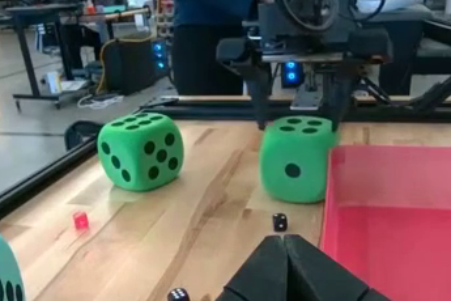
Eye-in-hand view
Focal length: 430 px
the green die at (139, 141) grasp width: 105 millimeters
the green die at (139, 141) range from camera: 498 millimeters
